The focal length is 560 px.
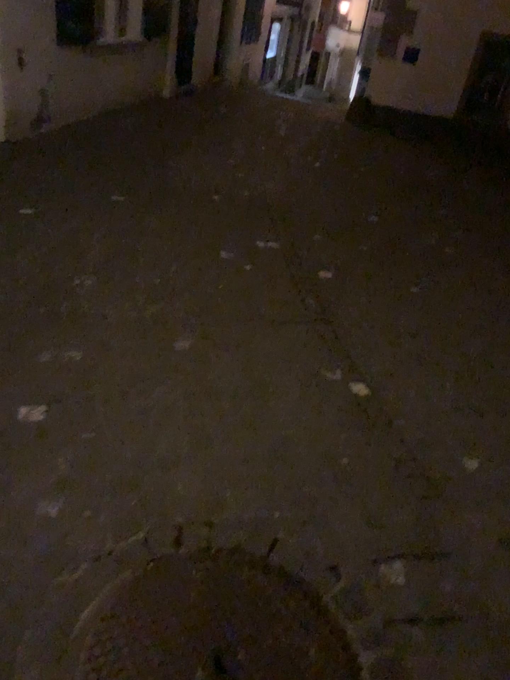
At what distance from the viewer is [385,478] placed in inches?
86.0

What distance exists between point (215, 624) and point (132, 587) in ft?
0.83

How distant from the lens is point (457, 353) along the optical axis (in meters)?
3.19

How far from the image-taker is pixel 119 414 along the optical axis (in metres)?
2.29

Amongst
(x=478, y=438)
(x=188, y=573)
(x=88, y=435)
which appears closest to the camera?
(x=188, y=573)

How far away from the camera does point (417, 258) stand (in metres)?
4.59

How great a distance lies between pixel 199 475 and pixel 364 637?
30.5 inches

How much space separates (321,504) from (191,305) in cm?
164

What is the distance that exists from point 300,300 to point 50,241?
1710 mm

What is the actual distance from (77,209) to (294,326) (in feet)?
7.00

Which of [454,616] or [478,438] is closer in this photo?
[454,616]

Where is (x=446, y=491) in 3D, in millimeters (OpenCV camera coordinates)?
(743, 614, 2174)

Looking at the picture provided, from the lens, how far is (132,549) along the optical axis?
1679 mm

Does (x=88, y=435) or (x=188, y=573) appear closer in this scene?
(x=188, y=573)

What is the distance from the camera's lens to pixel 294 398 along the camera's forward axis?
2588mm

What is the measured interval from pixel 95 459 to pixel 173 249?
2.25 meters

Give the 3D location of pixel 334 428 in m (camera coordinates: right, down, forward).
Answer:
(0.35, 0.41, 2.43)

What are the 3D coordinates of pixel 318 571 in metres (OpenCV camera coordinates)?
(0.20, 0.73, 1.72)

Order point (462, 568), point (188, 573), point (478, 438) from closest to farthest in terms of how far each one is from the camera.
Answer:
point (188, 573), point (462, 568), point (478, 438)

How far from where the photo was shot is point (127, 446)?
6.93 ft

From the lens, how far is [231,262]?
3.99m

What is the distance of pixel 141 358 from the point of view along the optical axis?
270cm

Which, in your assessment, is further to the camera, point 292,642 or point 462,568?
point 462,568
